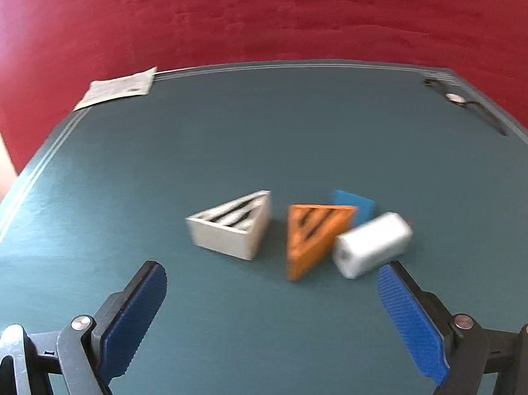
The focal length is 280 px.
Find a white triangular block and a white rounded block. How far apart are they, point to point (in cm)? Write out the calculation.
White triangular block: at (230, 229), depth ≈ 17.0 cm
White rounded block: at (374, 243), depth ≈ 16.1 cm
Difference in the image plane ≈ 8.7 cm
Depth difference = 17.0 - 16.1 = 0.9 cm
Straight-line distance = √(difference in the image plane² + depth difference²) = √(8.7² + 0.9²) = 8.7 cm
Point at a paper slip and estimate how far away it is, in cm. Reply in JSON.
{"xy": [120, 90], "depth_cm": 42.0}
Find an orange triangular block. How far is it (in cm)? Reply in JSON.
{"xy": [314, 235], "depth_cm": 16.6}
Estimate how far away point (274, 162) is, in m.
0.269
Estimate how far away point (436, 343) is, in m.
0.060
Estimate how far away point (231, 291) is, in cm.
16.9
